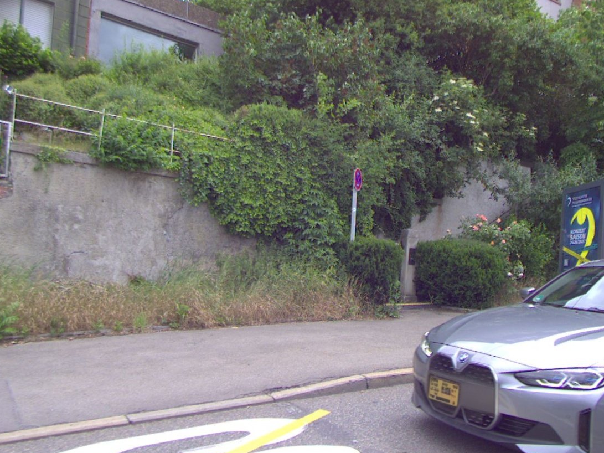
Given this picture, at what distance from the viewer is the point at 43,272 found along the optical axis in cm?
873

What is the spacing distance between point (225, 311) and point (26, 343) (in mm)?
2952

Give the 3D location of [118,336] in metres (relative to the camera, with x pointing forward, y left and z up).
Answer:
(7.34, 2.50, -1.43)

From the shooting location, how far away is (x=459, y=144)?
14.8 meters

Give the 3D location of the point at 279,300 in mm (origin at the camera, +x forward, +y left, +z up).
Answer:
(9276, 391, -1228)

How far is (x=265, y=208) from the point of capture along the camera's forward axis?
1085 cm

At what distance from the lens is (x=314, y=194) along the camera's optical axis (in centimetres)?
1135

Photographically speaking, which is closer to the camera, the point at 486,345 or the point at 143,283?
the point at 486,345

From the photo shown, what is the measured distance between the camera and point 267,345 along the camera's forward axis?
22.9ft

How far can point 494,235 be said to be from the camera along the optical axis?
12.7 meters

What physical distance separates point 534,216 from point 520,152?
4.09 m

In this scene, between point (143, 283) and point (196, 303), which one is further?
point (143, 283)

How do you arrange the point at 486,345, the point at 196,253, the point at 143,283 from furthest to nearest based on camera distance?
1. the point at 196,253
2. the point at 143,283
3. the point at 486,345

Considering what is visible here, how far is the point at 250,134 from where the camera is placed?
11037 mm

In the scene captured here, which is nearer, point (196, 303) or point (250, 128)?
point (196, 303)

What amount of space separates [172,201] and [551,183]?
9114 mm

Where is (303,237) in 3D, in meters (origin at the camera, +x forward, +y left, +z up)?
(10.83, -0.02, -0.22)

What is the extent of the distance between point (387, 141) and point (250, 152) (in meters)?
3.04

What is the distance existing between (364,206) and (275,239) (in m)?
1.98

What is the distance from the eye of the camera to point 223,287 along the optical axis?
9914mm

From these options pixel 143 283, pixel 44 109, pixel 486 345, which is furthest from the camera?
pixel 44 109

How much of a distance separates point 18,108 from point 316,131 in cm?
600

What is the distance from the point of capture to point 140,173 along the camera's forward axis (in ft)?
32.5
